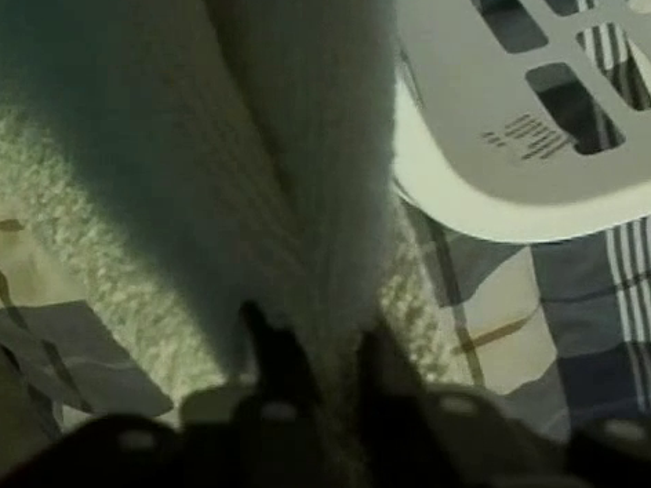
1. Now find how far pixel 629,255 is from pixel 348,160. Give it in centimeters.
68.9
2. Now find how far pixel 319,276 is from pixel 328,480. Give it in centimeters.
5.2
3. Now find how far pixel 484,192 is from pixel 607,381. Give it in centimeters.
49.6
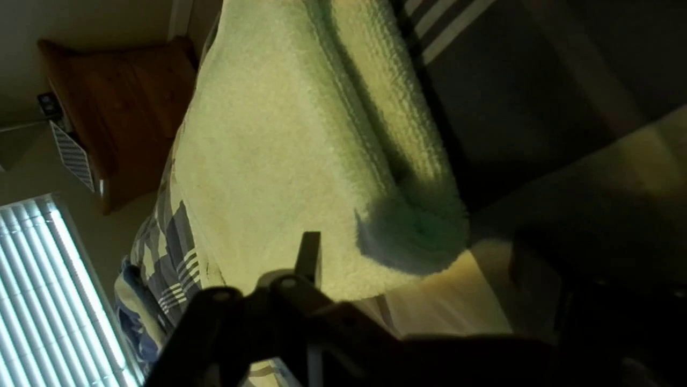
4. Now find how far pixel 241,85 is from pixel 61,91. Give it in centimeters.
204.7
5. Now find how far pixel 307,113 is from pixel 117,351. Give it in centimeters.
230.6
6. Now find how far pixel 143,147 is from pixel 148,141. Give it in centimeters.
4.3
